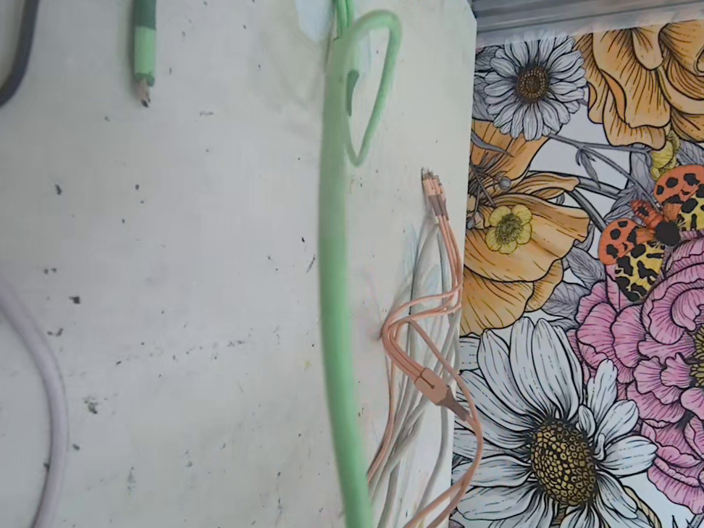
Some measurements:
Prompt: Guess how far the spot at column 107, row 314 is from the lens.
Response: 15.2 cm, roughly.

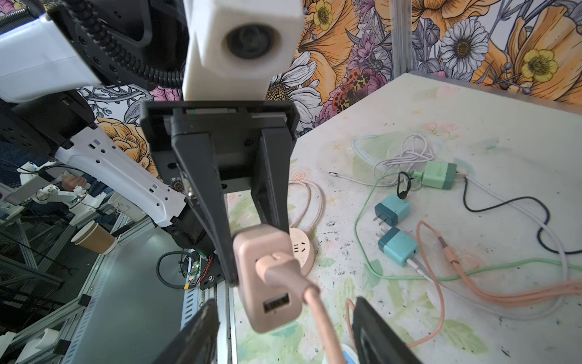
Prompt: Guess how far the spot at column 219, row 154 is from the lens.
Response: 13.7 cm, roughly.

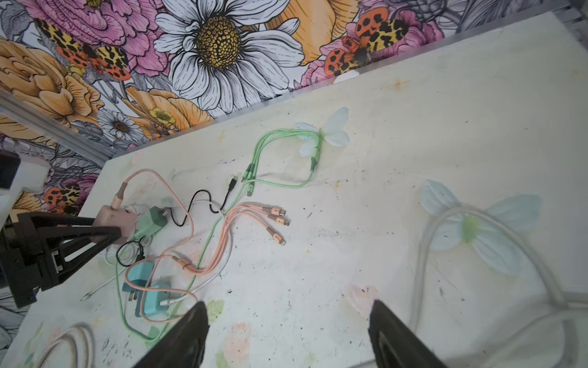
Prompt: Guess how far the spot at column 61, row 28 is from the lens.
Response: 40.4 cm, roughly.

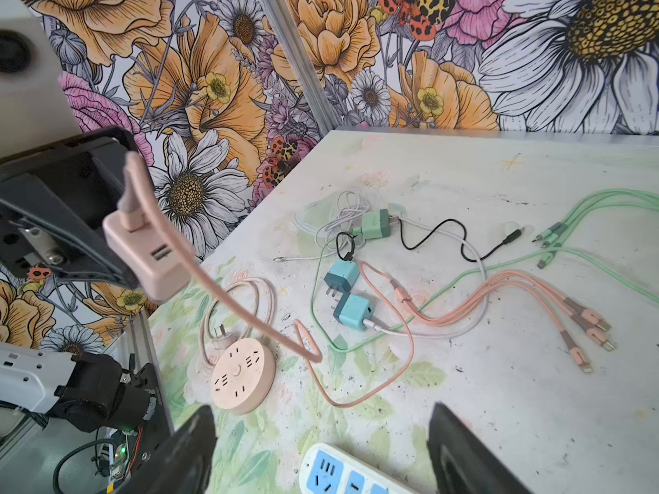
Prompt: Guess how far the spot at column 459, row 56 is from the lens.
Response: 50.1 cm, roughly.

